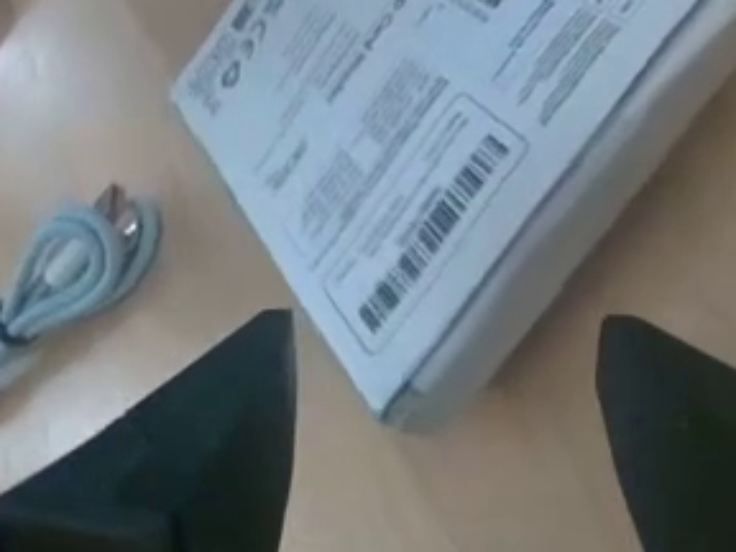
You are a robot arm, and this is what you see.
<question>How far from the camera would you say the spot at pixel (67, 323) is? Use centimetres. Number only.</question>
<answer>23.7</answer>
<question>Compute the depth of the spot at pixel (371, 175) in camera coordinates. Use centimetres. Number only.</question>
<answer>14.1</answer>
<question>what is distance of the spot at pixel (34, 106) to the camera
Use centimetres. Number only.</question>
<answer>29.2</answer>
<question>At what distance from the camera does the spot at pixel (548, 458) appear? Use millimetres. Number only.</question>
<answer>125</answer>
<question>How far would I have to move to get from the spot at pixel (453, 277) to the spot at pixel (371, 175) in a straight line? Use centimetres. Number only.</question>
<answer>2.8</answer>
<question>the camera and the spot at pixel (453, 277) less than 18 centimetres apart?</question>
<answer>Yes.</answer>
